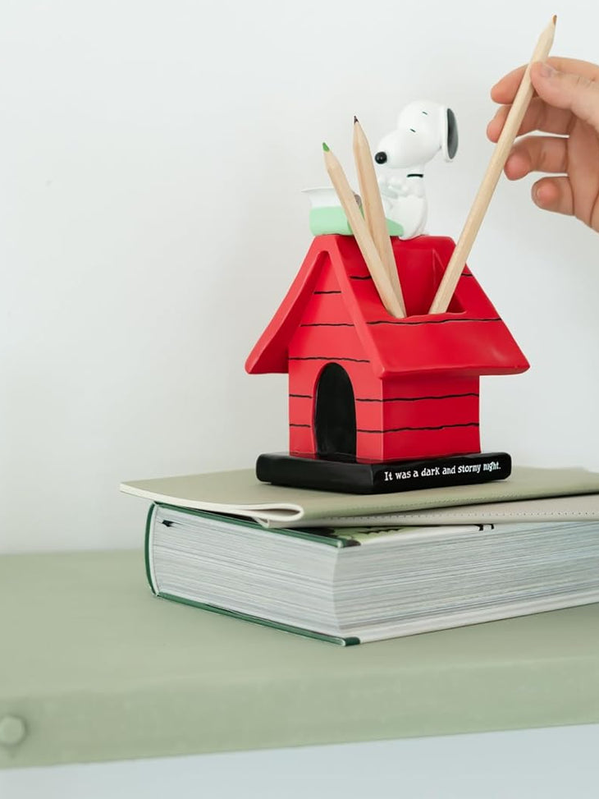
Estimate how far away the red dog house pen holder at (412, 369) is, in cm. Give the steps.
Opposite edges: (245, 364), (528, 364)
Real size parallel to the image plane ~ 11.8 cm
Apparent size = 528 - 245 = 283 px
Focal length ~ 2760 px
Depth = focal length * real size / apparent size = 2760 * 11.8 / 283 = 115.1 cm
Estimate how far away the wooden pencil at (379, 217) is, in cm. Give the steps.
Opposite edges: (354, 118), (400, 315)
Real size parallel to the image plane ~ 8.4 cm
Apparent size = sqrt((400 - 354)**2 + (315 - 118)**2) = 202 px
Depth = focal length * real size / apparent size = 2760 * 8.4 / 202 = 114.8 cm
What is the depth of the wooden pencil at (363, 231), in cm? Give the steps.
Opposite edges: (323, 144), (397, 318)
Real size parallel to the image plane ~ 7.8 cm
Apparent size = sqrt((397 - 323)**2 + (318 - 144)**2) = 189 px
Depth = focal length * real size / apparent size = 2760 * 7.8 / 189 = 113.9 cm
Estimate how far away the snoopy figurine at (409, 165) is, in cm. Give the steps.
Opposite edges: (438, 104), (388, 225)
Real size parallel to the image plane ~ 5.6 cm
Apparent size = sqrt((438 - 388)**2 + (225 - 104)**2) = 131 px
Depth = focal length * real size / apparent size = 2760 * 5.6 / 131 = 118.0 cm
